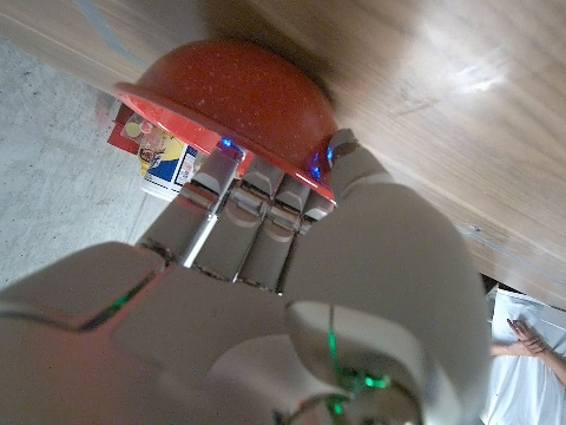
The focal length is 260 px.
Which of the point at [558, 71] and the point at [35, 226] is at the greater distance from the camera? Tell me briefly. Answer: The point at [35, 226], by depth.
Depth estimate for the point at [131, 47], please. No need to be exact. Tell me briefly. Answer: Around 0.24 m.
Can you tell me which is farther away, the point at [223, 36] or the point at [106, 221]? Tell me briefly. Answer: The point at [106, 221], by depth.
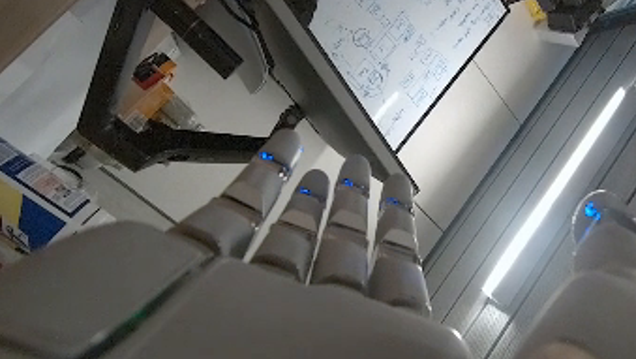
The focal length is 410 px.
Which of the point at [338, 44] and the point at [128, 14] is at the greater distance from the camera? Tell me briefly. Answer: The point at [338, 44], by depth.
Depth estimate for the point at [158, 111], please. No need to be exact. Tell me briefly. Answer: Around 1.54 m.
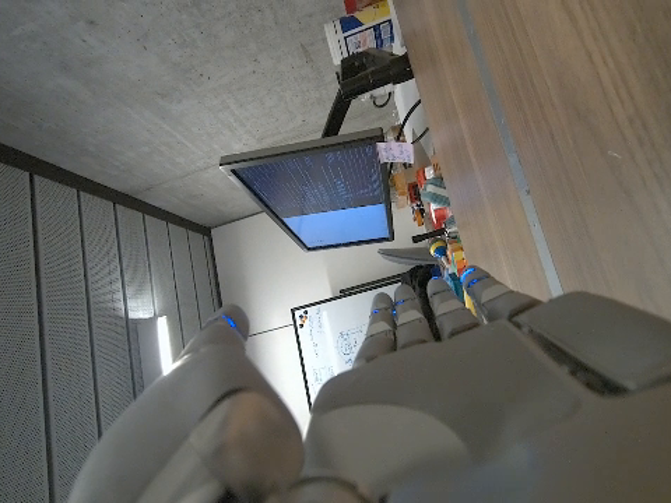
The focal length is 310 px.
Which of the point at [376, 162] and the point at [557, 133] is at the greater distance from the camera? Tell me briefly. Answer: The point at [376, 162], by depth.
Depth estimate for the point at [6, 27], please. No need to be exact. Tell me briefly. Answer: Around 0.98 m.
